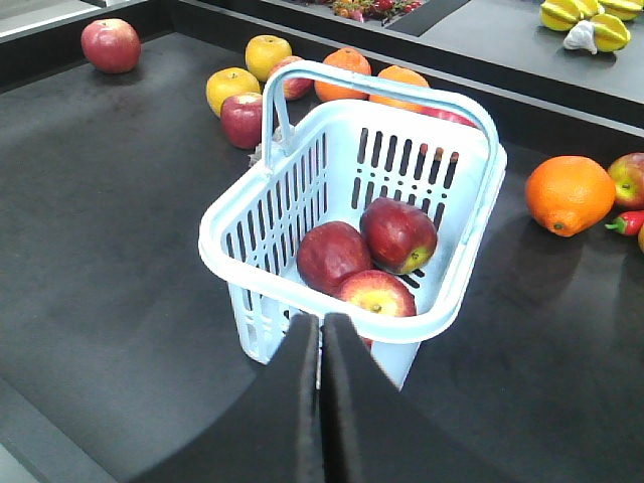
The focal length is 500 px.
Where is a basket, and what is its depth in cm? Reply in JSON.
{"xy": [216, 236], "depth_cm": 37.6}
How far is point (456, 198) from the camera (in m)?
0.53
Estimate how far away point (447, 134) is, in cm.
49.7
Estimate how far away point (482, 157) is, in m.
0.48
